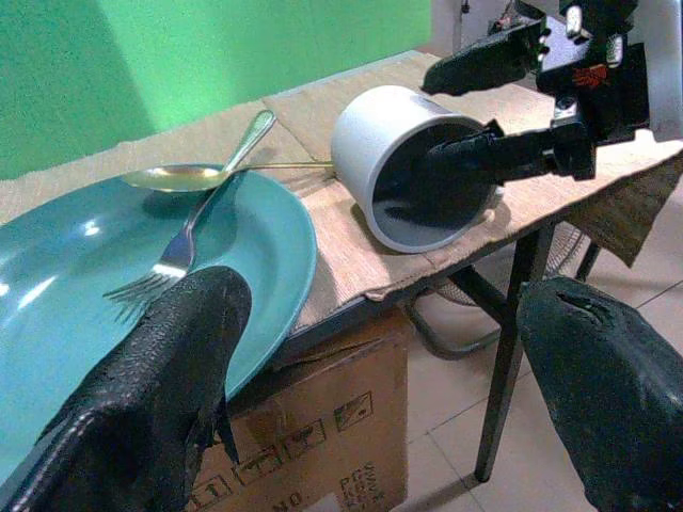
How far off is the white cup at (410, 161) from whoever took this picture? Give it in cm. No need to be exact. about 27 cm
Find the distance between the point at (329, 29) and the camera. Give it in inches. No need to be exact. about 19 in
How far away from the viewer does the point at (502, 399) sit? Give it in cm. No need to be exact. about 62 cm
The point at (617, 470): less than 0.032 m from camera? no
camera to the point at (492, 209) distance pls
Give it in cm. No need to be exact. about 30 cm
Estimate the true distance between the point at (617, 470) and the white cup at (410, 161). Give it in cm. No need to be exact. about 22 cm
